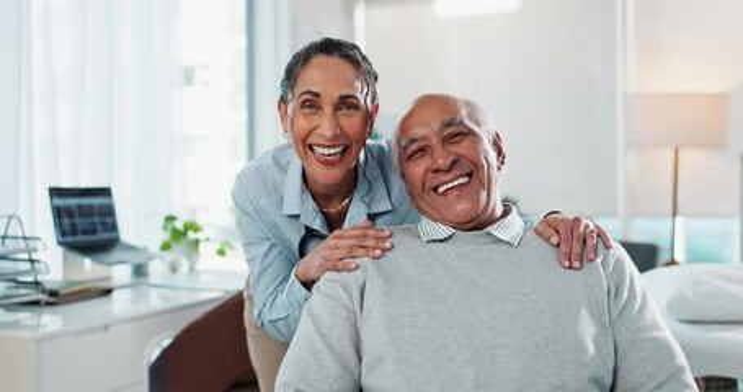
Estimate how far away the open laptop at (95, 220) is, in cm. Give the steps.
Endpoints: (49, 188), (154, 256)
Real size ≈ 41.5 cm
Apparent size = √((154 - 49)² + (256 - 188)²) = 125 px
Focal length ≈ 810 px
Depth = focal length · real size / apparent size = 810 · 41.5 / 125 = 268.9 cm
